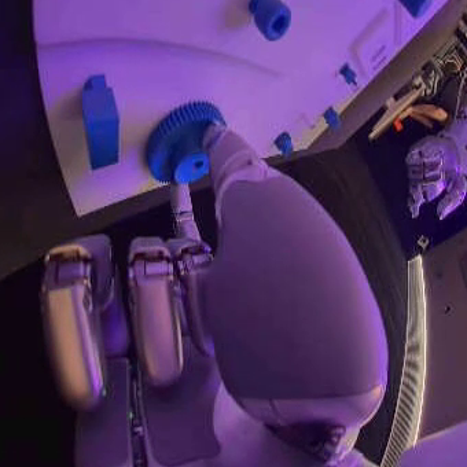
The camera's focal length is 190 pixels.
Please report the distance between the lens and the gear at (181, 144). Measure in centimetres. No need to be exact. 11 centimetres, roughly.
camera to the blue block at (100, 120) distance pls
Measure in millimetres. 52 millimetres, roughly.
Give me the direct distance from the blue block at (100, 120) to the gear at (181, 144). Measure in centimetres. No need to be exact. The distance is about 6 centimetres.
